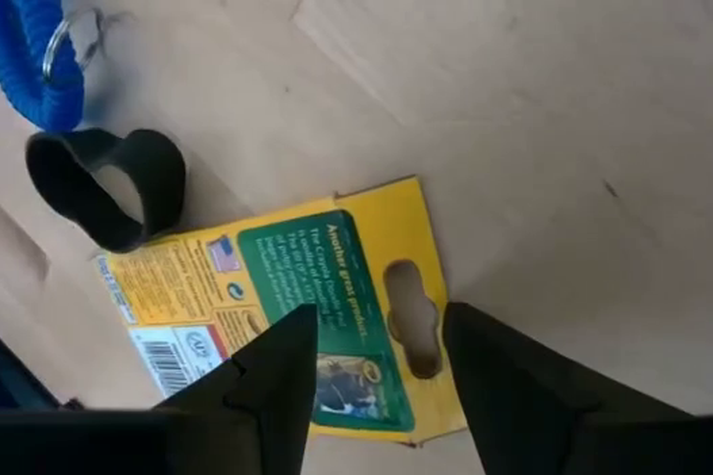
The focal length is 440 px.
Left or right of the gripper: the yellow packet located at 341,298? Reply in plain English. To grasp the yellow packet located at 341,298, the jaws have to slide left.
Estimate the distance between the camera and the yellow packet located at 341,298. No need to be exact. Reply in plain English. From the lens, the yellow packet located at 341,298 is about 110 millimetres away.
